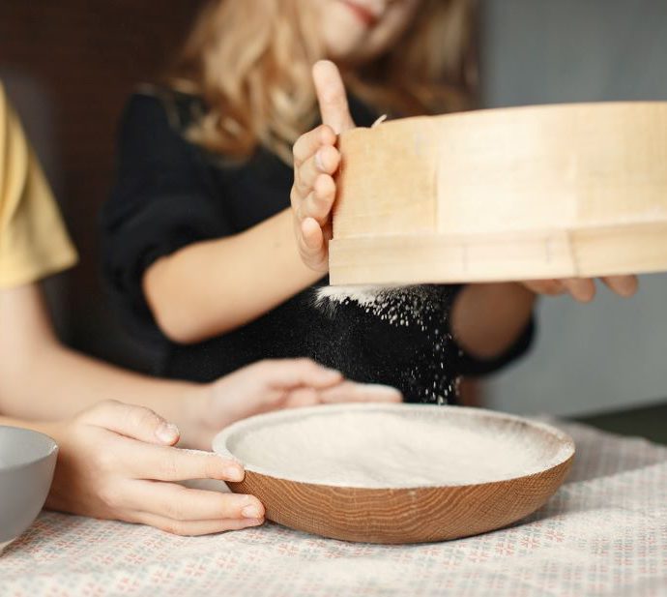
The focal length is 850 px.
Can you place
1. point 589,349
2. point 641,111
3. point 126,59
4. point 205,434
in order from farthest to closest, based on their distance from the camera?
point 126,59
point 589,349
point 205,434
point 641,111

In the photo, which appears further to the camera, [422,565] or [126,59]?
[126,59]

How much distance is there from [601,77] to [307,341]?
72.3 inches

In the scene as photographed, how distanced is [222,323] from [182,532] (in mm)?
231

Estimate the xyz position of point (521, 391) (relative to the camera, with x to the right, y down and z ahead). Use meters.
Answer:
(0.53, 0.26, 2.38)

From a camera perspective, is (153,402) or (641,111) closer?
(641,111)

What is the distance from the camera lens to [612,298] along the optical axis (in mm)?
2271

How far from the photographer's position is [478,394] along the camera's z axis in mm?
2355

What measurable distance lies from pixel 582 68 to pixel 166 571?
2035mm

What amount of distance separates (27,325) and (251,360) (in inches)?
11.3

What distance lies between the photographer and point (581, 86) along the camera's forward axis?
2.24m

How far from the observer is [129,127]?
1018mm

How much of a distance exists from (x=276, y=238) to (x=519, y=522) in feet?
0.92

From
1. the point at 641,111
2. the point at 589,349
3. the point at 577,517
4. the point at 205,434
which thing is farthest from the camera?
the point at 589,349

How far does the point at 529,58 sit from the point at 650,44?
0.31m

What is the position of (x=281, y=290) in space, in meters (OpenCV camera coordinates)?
(-0.04, -0.01, 0.68)

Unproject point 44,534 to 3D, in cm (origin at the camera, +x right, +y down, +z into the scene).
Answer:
(-20, 16, 58)

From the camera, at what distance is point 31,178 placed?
943mm

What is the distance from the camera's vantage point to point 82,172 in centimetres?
305

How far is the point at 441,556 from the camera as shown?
53cm

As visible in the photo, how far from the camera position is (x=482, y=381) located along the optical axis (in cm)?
241

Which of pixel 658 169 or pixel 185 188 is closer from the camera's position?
pixel 658 169

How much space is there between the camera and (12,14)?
9.57ft
